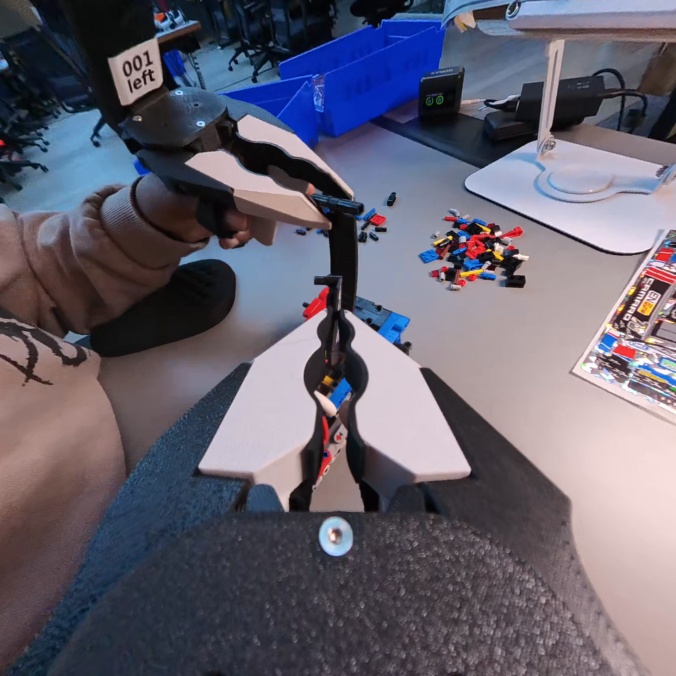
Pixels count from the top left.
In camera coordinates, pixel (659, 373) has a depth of 0.21 m.
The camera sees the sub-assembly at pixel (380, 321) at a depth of 0.24 m.
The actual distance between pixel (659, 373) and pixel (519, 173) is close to 0.30 m.
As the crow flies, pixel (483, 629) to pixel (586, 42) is 3.89 m.
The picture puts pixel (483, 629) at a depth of 0.04 m.
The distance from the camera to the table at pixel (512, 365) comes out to 0.24 m.
